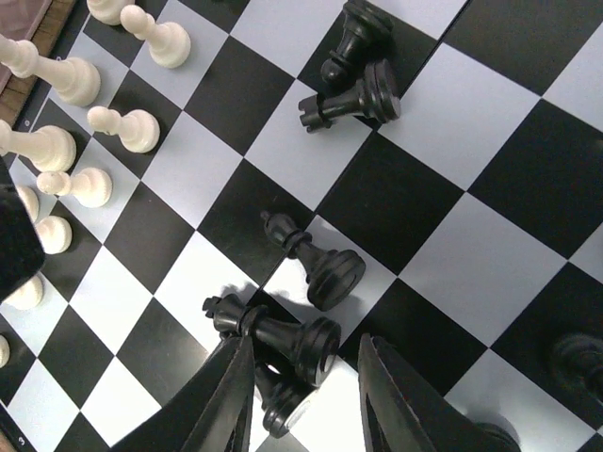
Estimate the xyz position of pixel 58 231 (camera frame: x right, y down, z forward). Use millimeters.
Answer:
(-98, 2, 149)

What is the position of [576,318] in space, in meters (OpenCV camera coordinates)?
(0.073, 0.025, 0.096)

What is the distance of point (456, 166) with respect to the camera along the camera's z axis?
10.6cm

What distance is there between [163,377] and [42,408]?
0.068 meters

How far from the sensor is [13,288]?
0.200ft

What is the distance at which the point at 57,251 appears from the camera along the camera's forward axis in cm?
15.1

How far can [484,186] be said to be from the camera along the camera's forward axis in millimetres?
104

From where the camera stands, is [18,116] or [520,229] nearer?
[520,229]

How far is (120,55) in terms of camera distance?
0.477 feet

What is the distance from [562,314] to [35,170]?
203 mm

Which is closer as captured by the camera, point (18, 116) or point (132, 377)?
point (132, 377)

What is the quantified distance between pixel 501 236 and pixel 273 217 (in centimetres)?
6.7

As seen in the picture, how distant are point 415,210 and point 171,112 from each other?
0.095 meters

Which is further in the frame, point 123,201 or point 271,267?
point 123,201

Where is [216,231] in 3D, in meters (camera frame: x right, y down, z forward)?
(-0.030, 0.002, 0.131)

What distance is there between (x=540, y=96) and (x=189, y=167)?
0.113 m

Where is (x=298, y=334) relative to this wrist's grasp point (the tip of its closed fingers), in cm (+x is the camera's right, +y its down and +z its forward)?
(-0.2, -0.3, 1.0)

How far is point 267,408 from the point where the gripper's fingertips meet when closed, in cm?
2.4

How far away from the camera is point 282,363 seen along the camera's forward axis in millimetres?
117

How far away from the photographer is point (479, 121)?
0.104 meters

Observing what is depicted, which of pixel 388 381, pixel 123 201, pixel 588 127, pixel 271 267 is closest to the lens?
pixel 388 381

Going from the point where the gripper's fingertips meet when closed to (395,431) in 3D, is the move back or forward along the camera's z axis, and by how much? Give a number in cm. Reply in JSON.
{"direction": "back", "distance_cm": 3.0}

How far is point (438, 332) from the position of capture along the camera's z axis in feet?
0.352

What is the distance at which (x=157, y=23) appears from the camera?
0.140m

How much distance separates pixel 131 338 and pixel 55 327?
0.042 meters

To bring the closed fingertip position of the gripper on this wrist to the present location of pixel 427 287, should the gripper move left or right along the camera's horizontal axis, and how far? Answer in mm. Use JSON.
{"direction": "right", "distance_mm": 36}

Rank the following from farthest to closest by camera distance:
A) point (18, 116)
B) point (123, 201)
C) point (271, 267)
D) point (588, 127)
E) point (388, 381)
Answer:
point (18, 116)
point (123, 201)
point (271, 267)
point (588, 127)
point (388, 381)
